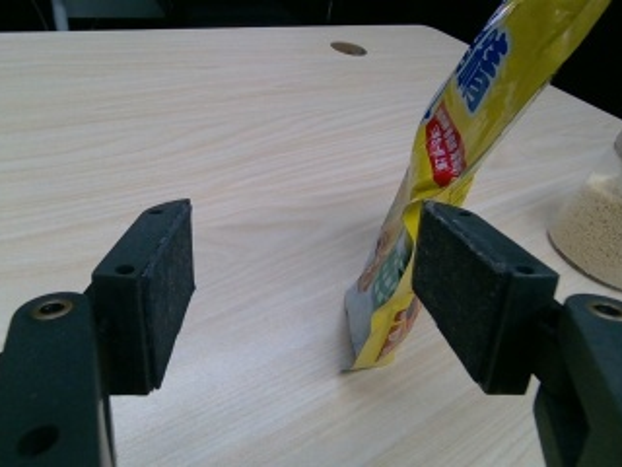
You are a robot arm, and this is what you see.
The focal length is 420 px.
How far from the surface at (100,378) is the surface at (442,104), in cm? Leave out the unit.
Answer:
13.9
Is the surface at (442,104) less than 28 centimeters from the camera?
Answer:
yes
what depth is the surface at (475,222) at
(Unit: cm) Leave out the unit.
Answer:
9.8
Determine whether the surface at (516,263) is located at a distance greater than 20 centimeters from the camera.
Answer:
no
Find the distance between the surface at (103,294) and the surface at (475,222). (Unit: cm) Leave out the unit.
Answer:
7.9
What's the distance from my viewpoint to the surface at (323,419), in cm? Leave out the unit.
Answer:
18.6
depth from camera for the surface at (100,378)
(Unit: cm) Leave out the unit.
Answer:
5.6
